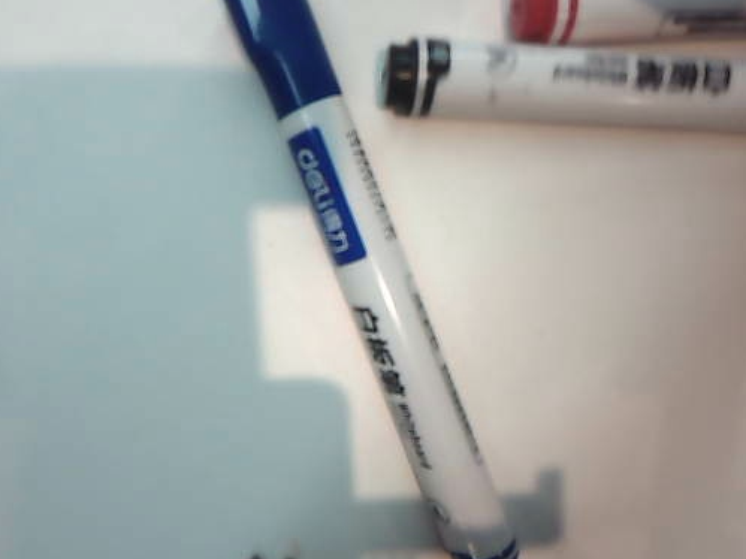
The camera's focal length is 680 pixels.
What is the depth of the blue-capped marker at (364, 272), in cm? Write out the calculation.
Actual span: about 1.5 cm
Opposite edges: (340, 282), (405, 257)
Apparent span = sqrt((405 - 340)^2 + (282 - 257)^2) = 70 px
Distance = focal length * actual span / apparent span = 680 * 1.5 / 70 = 14.6 cm
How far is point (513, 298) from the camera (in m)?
0.159
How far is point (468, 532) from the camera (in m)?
0.151
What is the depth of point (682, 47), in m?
0.154
